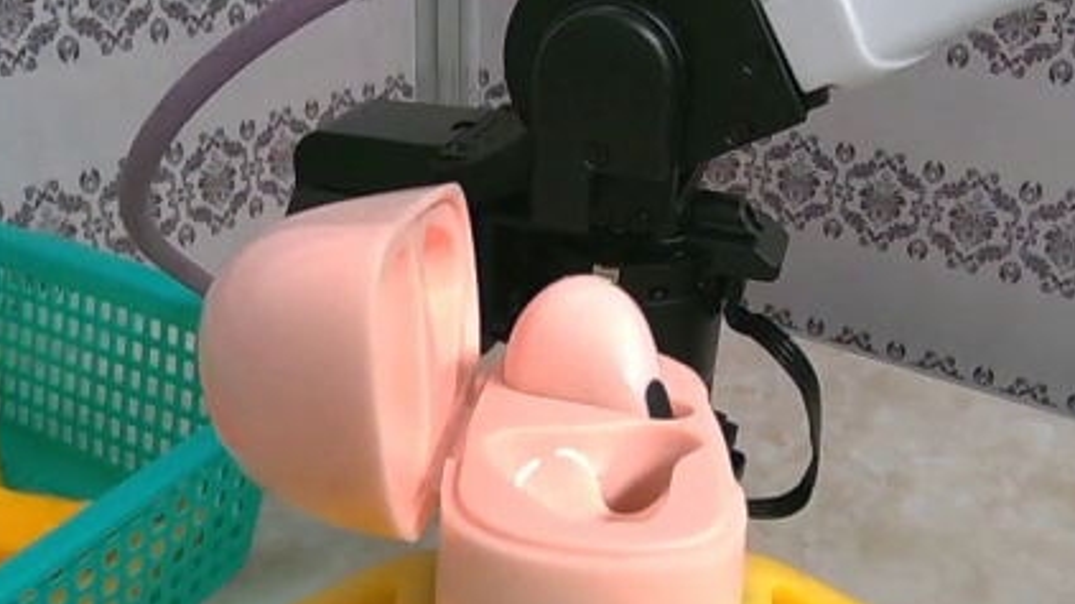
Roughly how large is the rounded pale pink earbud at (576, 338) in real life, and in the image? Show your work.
Physical size ≈ 1.2 cm
Endpoints: (515, 326), (655, 354)
Size in the image = sqrt((655 - 515)^2 + (354 - 326)^2) = 143 px
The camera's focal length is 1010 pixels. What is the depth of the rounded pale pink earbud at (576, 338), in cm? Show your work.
Depth = focal length * physical size / size in the image = 1010 * 1.2 / 143 = 8.5 cm
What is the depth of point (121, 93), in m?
0.58
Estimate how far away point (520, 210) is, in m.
0.27
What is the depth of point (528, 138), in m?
0.27
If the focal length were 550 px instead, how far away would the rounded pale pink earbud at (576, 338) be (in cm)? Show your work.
Depth = focal length * physical size / size in the image = 550 * 1.2 / 143 = 4.6 cm
